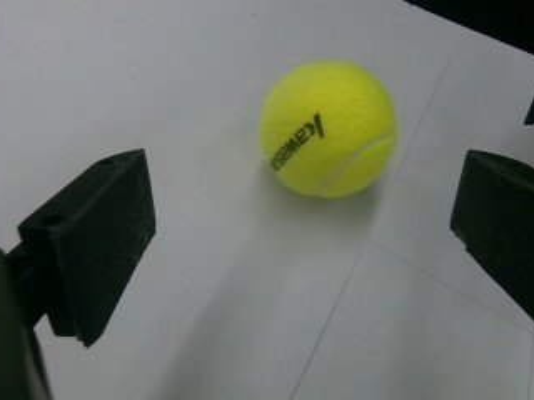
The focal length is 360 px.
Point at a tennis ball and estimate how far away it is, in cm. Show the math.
Location: (327, 129)
Opposite edges: (261, 130), (396, 130)
Size in pixels = 396 - 261 = 135 px
Actual size ~ 6.1 cm
Depth = focal length * actual size / size in pixels = 360 * 6.1 / 135 = 16.3 cm
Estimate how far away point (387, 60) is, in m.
0.278
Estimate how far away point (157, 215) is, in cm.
17.7
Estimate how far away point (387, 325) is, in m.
0.167
